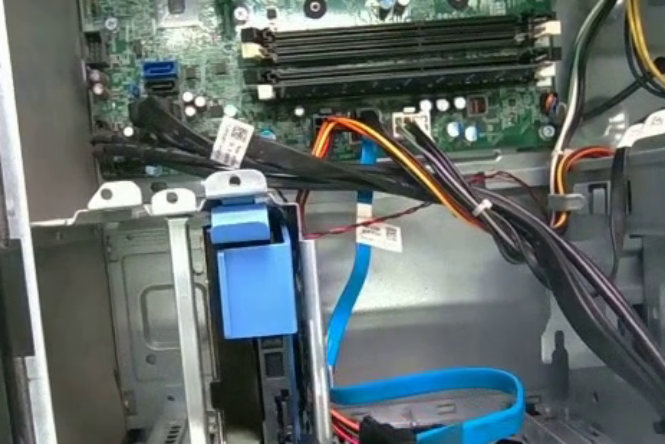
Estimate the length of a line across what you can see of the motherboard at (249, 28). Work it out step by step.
True size ≈ 23.9 cm
Edge pixels: (82, 28), (552, 28)
Size in pixels = 552 - 82 = 470 px
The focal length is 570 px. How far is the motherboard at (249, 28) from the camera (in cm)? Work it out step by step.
Distance from the camera = focal length * true size / size in pixels = 570 * 23.9 / 470 = 29.0 cm
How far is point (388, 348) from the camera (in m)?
0.33
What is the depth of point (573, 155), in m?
0.28
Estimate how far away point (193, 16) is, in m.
0.29
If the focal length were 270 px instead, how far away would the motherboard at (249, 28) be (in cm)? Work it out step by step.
Distance from the camera = focal length * true size / size in pixels = 270 * 23.9 / 470 = 13.7 cm
